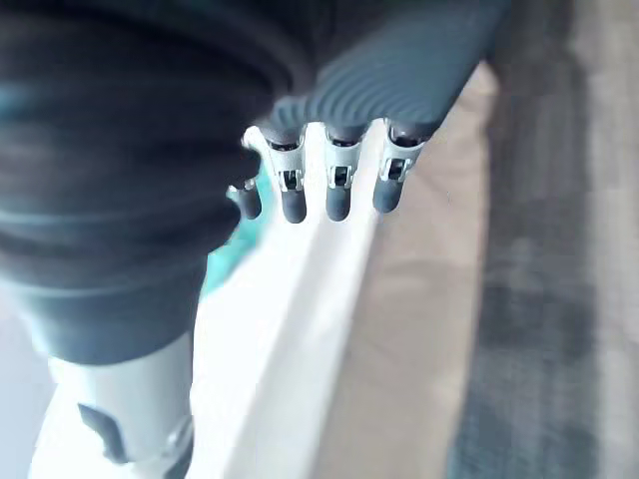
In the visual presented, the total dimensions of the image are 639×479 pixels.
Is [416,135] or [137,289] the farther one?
[416,135]

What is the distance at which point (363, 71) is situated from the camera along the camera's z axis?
7.8 cm

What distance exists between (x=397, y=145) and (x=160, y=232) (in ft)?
0.350

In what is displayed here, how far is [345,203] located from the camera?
0.741ft

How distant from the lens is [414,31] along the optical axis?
0.067 meters

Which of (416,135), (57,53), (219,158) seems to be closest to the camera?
(57,53)

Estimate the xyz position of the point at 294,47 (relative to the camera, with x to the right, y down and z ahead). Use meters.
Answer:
(-0.002, -0.040, 0.061)

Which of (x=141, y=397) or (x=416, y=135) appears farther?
(x=416, y=135)

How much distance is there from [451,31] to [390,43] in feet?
0.043

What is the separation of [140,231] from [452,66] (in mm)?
83

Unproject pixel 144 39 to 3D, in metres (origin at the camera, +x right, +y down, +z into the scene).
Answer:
(-0.024, -0.032, 0.047)

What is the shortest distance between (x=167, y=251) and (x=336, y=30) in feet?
0.189

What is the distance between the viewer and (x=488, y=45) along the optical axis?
0.076 m

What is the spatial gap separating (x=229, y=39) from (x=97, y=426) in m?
0.097

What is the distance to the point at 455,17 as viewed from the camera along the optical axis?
65 millimetres

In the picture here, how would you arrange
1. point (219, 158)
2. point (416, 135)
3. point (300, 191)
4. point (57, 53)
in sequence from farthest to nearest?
1. point (300, 191)
2. point (416, 135)
3. point (219, 158)
4. point (57, 53)

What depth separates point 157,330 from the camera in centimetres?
7.6

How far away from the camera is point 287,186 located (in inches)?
6.76

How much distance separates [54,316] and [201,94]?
5.5cm

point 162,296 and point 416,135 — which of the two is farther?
point 416,135

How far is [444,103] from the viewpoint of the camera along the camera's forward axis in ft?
0.308

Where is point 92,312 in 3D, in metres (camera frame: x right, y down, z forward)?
(-0.045, 0.012, 0.067)

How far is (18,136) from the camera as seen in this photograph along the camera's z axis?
0.046m
